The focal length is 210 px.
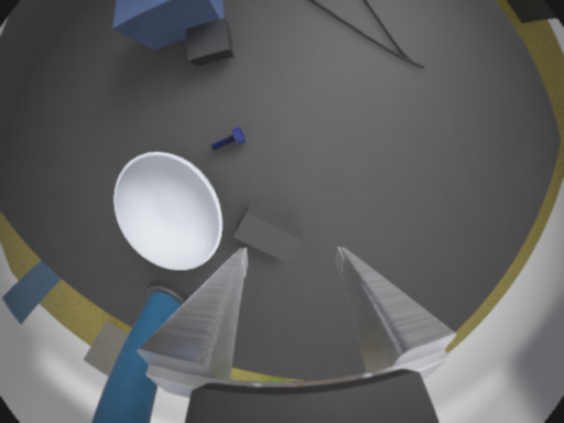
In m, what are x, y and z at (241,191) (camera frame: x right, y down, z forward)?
(-0.049, -0.025, 0.253)

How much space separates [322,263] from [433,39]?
0.383 metres

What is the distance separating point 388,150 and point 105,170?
402 millimetres

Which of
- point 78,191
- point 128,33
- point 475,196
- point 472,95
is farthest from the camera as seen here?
point 475,196

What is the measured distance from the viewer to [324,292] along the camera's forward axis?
1.057 feet

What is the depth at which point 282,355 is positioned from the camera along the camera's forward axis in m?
0.401

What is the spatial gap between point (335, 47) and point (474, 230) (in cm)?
40.9

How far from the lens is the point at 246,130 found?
0.225 meters

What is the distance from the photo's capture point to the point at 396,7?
155 mm

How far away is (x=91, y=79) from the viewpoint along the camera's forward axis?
0.175m

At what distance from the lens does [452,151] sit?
235 mm

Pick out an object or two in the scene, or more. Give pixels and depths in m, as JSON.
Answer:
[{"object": "bowl", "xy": [167, 210], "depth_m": 0.256}, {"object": "block", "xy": [209, 42], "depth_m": 0.160}, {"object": "bolt", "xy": [236, 137], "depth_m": 0.210}]

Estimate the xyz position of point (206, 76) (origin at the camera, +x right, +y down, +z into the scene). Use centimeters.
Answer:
(-8.8, -15.7, 19.7)

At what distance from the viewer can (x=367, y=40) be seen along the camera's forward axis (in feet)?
0.594

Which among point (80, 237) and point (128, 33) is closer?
point (128, 33)

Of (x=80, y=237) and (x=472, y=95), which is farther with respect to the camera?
(x=80, y=237)

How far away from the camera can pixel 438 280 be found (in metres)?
0.334

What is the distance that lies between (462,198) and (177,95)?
1.489 feet
